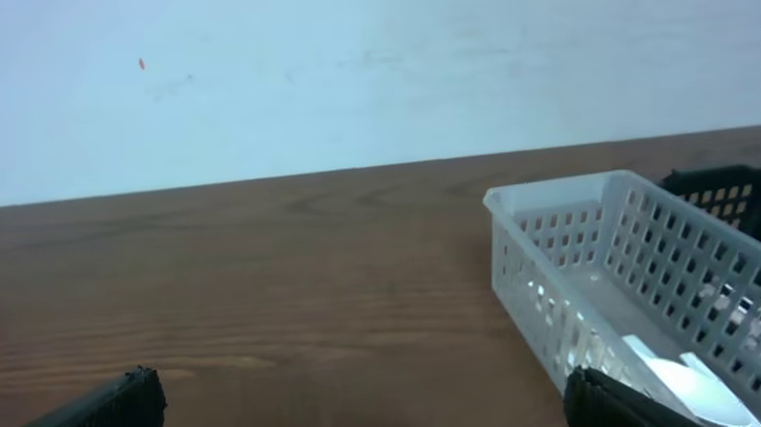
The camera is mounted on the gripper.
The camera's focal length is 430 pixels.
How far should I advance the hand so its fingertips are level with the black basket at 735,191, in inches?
Approximately 10.6 in.
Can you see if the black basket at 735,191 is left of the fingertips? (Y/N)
N
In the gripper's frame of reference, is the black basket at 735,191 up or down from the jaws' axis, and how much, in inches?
Down: 1.9 in.
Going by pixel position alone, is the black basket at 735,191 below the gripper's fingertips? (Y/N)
N.
